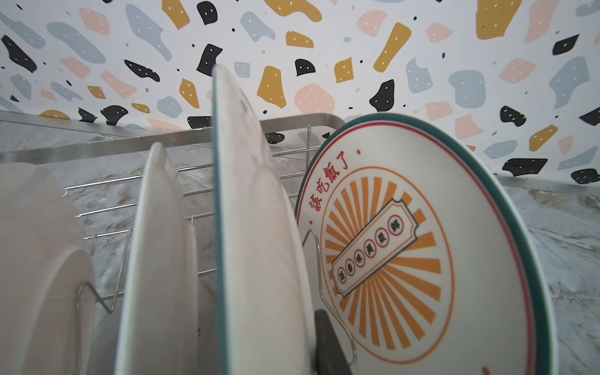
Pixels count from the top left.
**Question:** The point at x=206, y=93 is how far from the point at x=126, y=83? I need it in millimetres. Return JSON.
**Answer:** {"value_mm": 117}

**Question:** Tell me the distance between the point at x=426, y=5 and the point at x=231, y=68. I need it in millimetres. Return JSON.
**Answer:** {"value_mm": 231}

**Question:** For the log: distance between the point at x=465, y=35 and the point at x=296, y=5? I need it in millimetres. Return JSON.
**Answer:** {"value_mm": 185}

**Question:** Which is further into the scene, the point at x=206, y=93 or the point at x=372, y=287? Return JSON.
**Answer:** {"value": "point at x=206, y=93"}

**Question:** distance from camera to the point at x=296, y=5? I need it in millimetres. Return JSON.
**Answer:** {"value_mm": 252}

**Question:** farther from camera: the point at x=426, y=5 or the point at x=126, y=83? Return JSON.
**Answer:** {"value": "point at x=126, y=83"}

